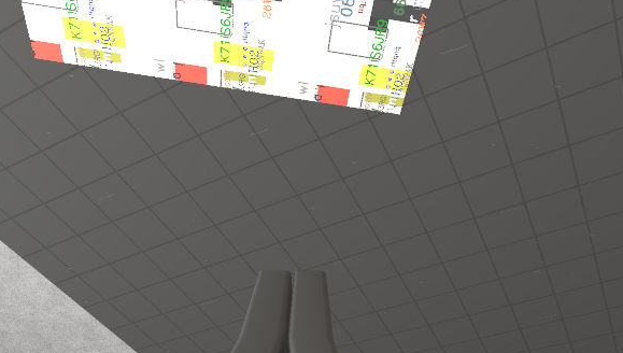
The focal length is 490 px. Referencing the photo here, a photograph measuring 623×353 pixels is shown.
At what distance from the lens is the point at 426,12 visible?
0.355 m

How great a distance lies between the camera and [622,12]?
34.5 cm

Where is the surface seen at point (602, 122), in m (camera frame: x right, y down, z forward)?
(0.238, -0.044, 0.396)

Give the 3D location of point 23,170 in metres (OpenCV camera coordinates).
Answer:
(-0.273, -0.005, 0.472)

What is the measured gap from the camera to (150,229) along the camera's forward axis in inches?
19.99

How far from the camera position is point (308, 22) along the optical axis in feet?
1.201

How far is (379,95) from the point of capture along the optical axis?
15.63 inches

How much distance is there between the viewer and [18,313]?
214.0 cm

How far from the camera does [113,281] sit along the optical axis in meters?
0.562

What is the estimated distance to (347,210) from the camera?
0.473 metres

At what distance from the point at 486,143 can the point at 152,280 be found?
38.7 cm

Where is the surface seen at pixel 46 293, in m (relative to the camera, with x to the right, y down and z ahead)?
(-1.091, 0.483, 2.040)

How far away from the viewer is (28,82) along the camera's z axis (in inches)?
16.33
